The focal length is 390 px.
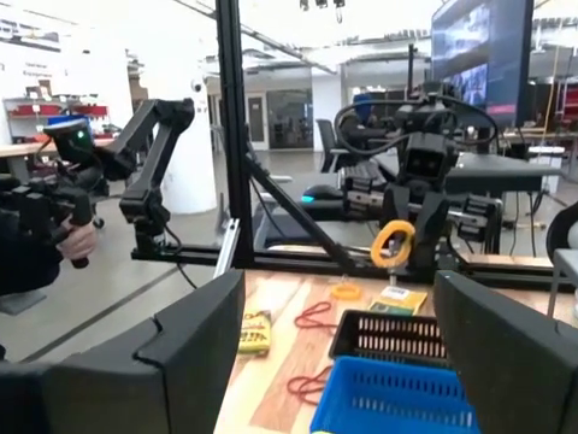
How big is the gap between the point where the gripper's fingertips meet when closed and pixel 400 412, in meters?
0.353

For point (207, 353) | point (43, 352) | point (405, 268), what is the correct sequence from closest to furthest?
point (207, 353), point (405, 268), point (43, 352)

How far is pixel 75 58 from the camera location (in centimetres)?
463.3

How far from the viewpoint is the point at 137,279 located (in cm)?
297.3

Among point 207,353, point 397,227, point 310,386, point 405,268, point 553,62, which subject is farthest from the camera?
point 553,62

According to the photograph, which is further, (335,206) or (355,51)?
(355,51)

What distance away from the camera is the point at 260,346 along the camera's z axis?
52.7cm

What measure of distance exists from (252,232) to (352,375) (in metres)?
0.457

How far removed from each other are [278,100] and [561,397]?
484.1 centimetres

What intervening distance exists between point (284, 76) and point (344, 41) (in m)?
0.784

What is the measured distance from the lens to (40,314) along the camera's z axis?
8.198ft

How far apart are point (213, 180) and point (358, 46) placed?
2.223m

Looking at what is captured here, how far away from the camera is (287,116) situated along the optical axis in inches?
186.05

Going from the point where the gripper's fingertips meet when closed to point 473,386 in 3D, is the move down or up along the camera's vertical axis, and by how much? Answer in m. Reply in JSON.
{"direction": "down", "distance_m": 0.018}

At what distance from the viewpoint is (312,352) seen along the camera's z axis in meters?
0.520

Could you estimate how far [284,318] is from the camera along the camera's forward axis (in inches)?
24.20

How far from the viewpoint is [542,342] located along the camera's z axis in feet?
0.208

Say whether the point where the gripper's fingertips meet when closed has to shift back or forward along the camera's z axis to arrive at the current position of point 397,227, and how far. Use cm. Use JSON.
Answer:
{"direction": "forward", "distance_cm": 30.3}

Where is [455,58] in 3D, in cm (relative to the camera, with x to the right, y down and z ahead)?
(56.3, -53.3, 129.5)

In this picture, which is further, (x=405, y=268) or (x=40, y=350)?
(x=40, y=350)

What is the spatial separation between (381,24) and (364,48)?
30.7 cm

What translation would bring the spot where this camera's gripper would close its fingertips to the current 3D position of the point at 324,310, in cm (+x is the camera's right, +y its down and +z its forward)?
(4.4, 13.3, 52.5)

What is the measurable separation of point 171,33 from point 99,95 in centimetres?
149.3

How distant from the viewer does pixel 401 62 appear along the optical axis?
448.8cm

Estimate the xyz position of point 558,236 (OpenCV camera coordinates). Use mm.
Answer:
(399, 30, 562)

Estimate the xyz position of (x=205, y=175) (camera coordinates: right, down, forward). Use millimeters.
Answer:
(-868, -432, 4119)
